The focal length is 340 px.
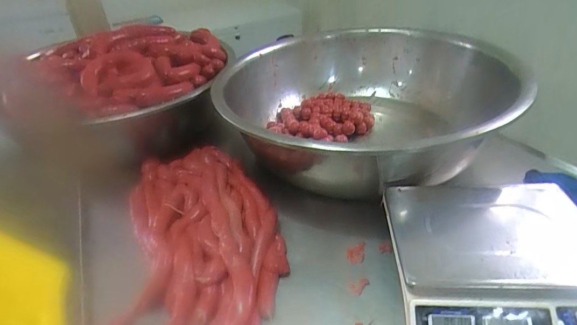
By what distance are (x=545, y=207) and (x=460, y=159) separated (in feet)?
0.55

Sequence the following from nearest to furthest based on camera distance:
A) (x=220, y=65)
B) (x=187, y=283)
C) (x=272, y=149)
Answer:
1. (x=187, y=283)
2. (x=272, y=149)
3. (x=220, y=65)

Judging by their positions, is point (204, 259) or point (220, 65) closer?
point (204, 259)

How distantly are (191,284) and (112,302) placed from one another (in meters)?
0.14

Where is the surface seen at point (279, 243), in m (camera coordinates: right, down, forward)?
(-0.019, 0.162, 0.691)

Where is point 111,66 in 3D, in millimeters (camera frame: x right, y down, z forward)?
(-459, -249, 895)

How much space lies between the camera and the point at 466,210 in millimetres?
626

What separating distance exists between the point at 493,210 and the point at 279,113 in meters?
0.74

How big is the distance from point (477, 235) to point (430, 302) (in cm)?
15.7

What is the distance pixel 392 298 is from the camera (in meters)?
0.59

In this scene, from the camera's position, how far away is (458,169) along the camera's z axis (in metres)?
0.76

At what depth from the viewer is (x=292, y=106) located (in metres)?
1.16

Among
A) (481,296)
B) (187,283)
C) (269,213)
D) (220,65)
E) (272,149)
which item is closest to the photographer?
(481,296)

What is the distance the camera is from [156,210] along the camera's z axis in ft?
2.53

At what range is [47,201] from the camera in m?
0.90

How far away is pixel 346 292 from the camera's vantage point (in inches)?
24.33

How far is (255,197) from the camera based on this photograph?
0.79m

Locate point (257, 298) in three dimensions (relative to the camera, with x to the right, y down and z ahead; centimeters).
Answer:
(-5.6, 24.3, 61.3)

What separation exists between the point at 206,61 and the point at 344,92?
496mm

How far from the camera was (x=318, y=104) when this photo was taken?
1.19m

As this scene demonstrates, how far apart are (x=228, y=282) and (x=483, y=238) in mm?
447

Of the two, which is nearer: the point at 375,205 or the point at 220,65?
the point at 375,205

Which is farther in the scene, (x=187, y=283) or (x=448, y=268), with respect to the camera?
(x=187, y=283)
